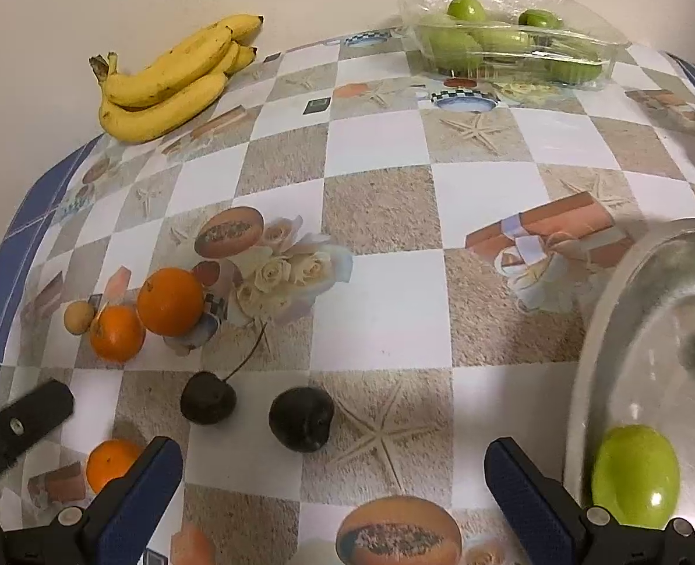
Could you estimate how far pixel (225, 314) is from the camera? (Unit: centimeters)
19.4 cm.
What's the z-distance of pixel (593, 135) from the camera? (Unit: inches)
7.7 in.
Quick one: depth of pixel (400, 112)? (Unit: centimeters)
23.9 cm.
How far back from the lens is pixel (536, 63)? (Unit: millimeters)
219 mm.
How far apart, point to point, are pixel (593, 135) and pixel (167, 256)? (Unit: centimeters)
31.6 cm.
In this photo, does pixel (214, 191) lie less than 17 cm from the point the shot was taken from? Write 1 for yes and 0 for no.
0
